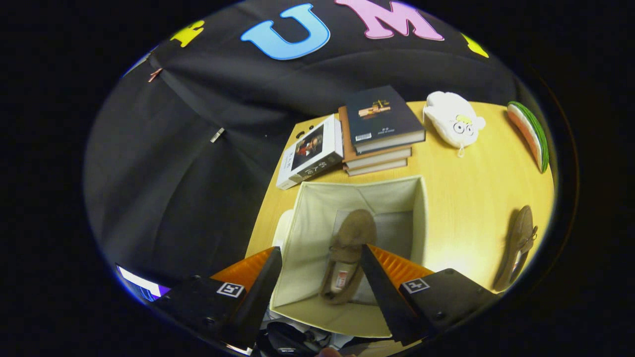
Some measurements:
Given the storage box located at (318,208) and the spot at pixel (226,86), return the one farther from the camera. Answer in a sentence. Answer: The spot at pixel (226,86) lies farther out.
i need the depth for the spot at pixel (405,87)
Tell me briefly. Answer: Approximately 49.6 cm.
What distance is the spot at pixel (285,212) from the camera at? Tell me briefly. Answer: Maybe 48.5 cm.
